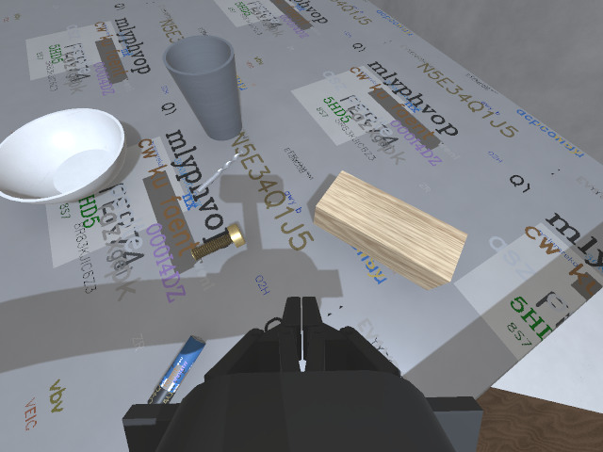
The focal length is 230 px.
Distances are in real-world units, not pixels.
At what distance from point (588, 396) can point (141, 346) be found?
5.207 feet

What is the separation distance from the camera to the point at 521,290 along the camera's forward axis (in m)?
0.224

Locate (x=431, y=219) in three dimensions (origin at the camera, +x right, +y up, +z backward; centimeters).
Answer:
(11.9, 0.6, -21.4)

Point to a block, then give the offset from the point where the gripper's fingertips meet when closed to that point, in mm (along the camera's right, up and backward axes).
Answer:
(390, 231), offset (79, 51, -55)

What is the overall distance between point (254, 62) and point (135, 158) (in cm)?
23.9

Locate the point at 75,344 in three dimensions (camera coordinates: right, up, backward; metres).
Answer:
(-0.190, -0.099, -0.197)

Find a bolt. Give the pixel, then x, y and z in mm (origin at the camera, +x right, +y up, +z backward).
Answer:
(220,242), at (-78, -16, -224)

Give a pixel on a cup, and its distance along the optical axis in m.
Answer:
(207, 87), 0.230 m

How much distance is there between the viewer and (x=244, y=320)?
0.680 ft

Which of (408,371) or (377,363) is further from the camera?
(408,371)

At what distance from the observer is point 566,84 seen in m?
0.328

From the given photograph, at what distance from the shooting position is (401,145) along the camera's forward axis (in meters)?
0.303

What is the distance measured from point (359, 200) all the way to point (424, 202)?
9.5cm

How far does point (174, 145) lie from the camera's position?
29.6cm

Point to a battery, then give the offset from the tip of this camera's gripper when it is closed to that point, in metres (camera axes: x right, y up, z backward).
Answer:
(177, 371), offset (-0.094, -0.054, -0.025)

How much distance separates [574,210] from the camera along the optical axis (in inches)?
10.43

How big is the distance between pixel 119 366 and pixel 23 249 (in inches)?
6.42

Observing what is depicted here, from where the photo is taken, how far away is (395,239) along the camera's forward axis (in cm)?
20.4

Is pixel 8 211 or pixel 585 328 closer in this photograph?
pixel 8 211

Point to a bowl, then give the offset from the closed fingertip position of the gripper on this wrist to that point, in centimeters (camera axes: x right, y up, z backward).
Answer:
(61,156), offset (-28.2, 13.8, -12.3)

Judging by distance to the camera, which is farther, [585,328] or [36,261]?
[585,328]

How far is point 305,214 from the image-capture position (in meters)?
0.256
